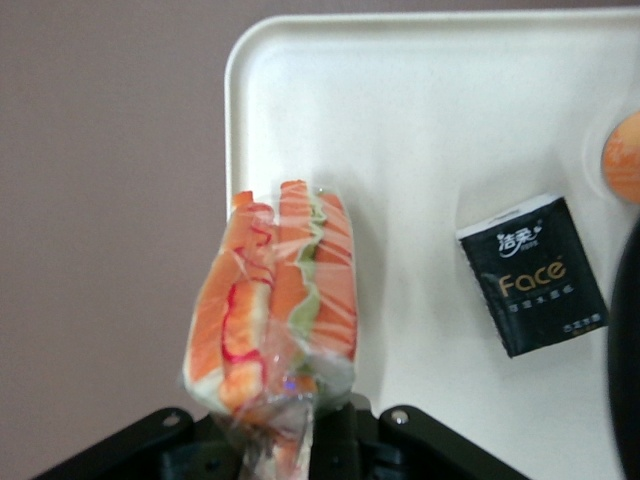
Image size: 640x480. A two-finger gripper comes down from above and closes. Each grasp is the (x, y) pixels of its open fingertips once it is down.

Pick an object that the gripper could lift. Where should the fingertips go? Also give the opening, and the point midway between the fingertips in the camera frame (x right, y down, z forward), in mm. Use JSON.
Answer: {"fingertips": [[456, 295], [592, 241]], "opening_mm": 76, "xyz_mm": [110, 16, 214]}

